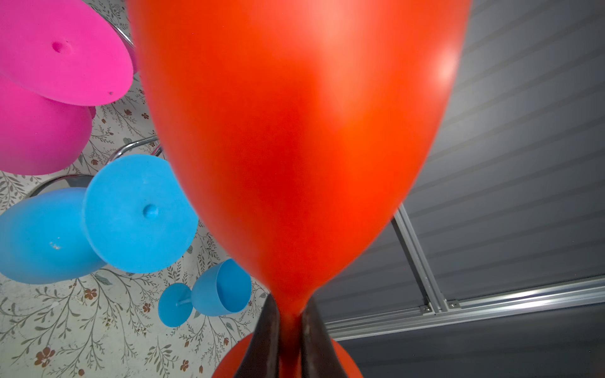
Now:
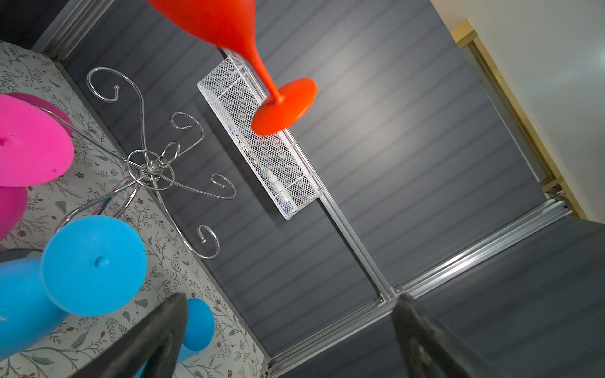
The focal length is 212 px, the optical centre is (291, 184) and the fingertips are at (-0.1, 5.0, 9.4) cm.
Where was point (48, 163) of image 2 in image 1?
[105, 84]
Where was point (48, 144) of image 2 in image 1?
[108, 62]
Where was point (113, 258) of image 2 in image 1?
[163, 210]
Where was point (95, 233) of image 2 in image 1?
[147, 176]
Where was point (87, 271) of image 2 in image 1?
[134, 217]
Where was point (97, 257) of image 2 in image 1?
[147, 204]
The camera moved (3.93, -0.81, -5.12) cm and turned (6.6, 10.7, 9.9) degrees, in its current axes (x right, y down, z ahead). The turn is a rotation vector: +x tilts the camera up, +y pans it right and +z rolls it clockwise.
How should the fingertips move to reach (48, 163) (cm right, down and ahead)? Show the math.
In image 1: (105, 84)
Lens distortion: small
With the camera's turn undone = (105, 84) rotated by (-6.6, -10.7, -9.9) degrees = (15, 136)
Shift in x = 15 − 48 = -33 px
Pixels from centre = 15 − 291 = -276 px
Depth = (focal length × move right − pixels from centre × move ahead) ÷ shift = (212 × 3.93 − (-276) × (-5.12)) ÷ (-33) = (833.16 − 1413.12) ÷ (-33) = -579.96 ÷ (-33) = 17.6 cm
Right of the camera = (x − centre x) × depth ÷ focal length = (48 − 291) × 17.6 ÷ 212 = -20.2 cm
Down from the camera = (y − centre y) × depth ÷ focal length = (163 − 184) × 17.6 ÷ 212 = -1.7 cm
From the fingertips = (right, down, depth) − fingertips = (-20.2, -1.7, 17.6) − (-0.1, 5.0, 9.4) = (-20.1, -6.7, 8.2) cm
Is that point where the fingertips would close? no
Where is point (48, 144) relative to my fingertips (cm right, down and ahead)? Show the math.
In image 1: (108, 62)
Lens distortion: small, but non-square pixels can throw off triangulation
Estimated depth ≈ 18.5 cm
Right of the camera ≈ -21.2 cm
Down from the camera ≈ -3.3 cm
From the fingertips = (right, down, depth) − fingertips = (-21.2, -3.3, 18.5) − (-0.1, 5.0, 9.4) = (-21.1, -8.3, 9.1) cm
Is that point where the fingertips would close? no
